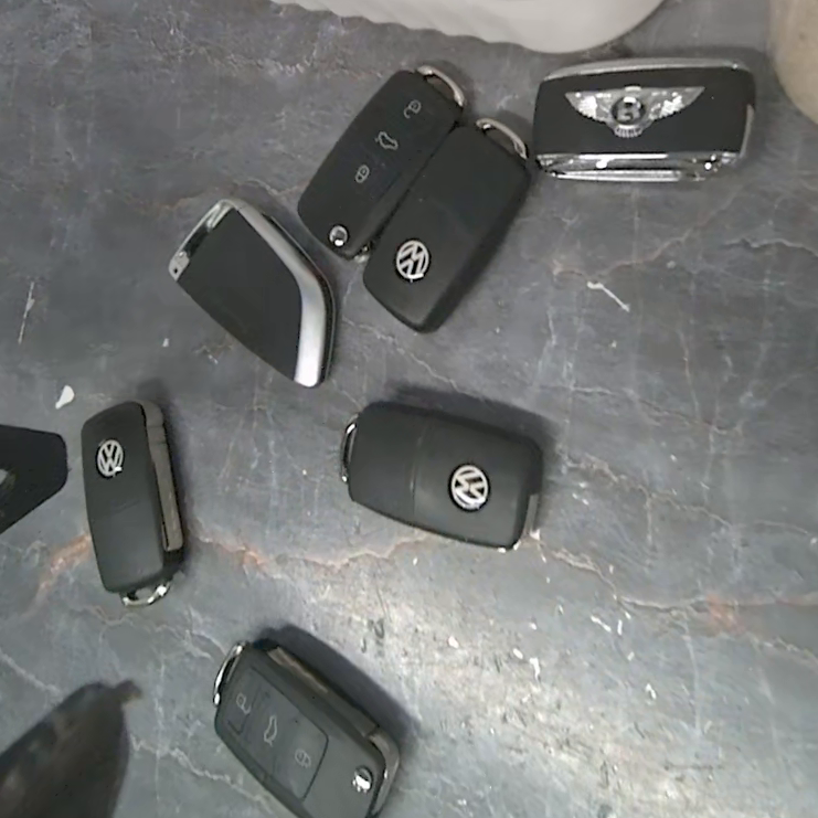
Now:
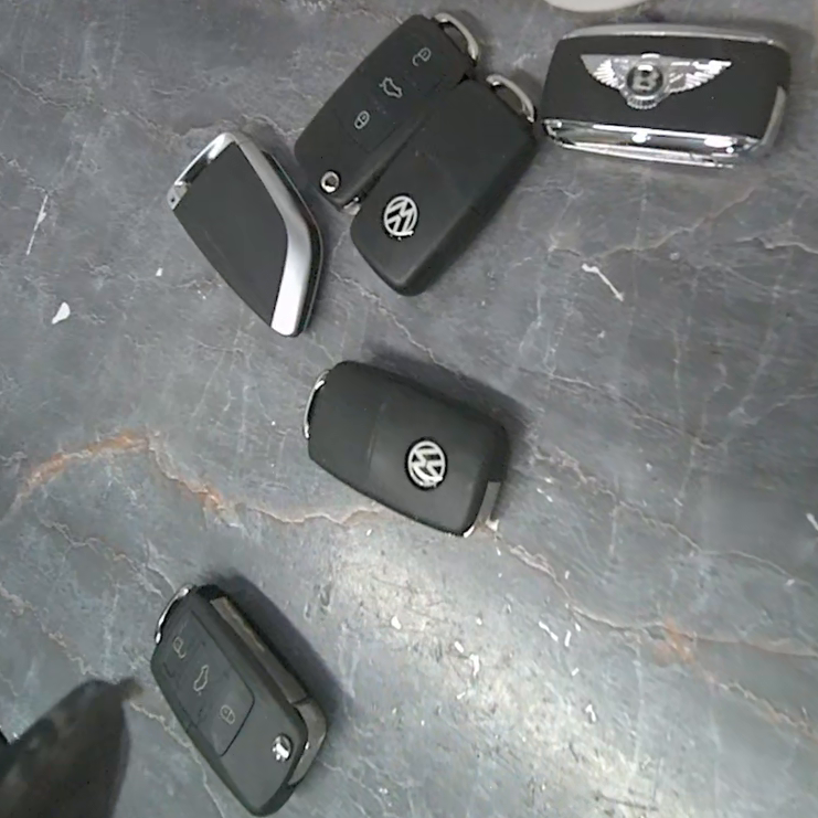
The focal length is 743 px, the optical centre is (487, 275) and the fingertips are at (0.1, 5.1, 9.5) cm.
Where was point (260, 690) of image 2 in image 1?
[332, 729]
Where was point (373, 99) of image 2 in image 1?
[370, 154]
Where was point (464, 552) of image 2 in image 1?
[511, 564]
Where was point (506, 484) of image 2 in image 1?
[543, 494]
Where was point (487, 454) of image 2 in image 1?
[525, 469]
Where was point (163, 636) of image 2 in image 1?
[223, 696]
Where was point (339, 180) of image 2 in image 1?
[347, 233]
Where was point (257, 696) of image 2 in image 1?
[330, 735]
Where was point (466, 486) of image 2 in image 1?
[509, 502]
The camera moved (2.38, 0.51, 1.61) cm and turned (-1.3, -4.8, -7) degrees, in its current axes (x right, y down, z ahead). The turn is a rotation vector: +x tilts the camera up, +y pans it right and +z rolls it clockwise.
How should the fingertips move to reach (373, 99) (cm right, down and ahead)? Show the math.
In image 1: (370, 154)
Lens distortion: small
Without the rotation = (370, 154) rotated by (1.3, 4.8, 7) degrees = (449, 128)
Parallax in x = 449 − 373 = 76 px
Pixels from centre = 449 − 487 = -38 px
Depth = (focal length × move right − pixels from centre × move ahead) / parallax = (743 × 2.38 − (-38) × 1.61) / 76 = (1768.34 − (-61.18)) / 76 = 1829.52 / 76 = 24.1 cm
Right of the camera ≈ -3.7 cm
Down from the camera ≈ -5.3 cm
Offset = (right, down, depth) − fingertips = (-3.7, -5.3, 24.1) − (0.1, 5.1, 9.5) = (-3.8, -10.4, 14.6) cm
Between the fingers? no
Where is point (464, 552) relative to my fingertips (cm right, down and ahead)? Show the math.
In image 1: (511, 564)
Lens distortion: small
Without the rotation = (511, 564) rotated by (1.3, 4.8, 7) degrees = (539, 551)
Parallax in x = 539 − 464 = 75 px
Pixels from centre = 539 − 487 = 52 px
Depth = (focal length × move right − pixels from centre × move ahead) / parallax = (743 × 2.38 − 52 × 1.61) / 75 = (1768.34 − 83.72) / 75 = 1684.62 / 75 = 22.5 cm
Right of the camera ≈ -0.7 cm
Down from the camera ≈ 7.8 cm
Offset = (right, down, depth) − fingertips = (-0.7, 7.8, 22.5) − (0.1, 5.1, 9.5) = (-0.8, 2.7, 13.0) cm
Between the fingers? no
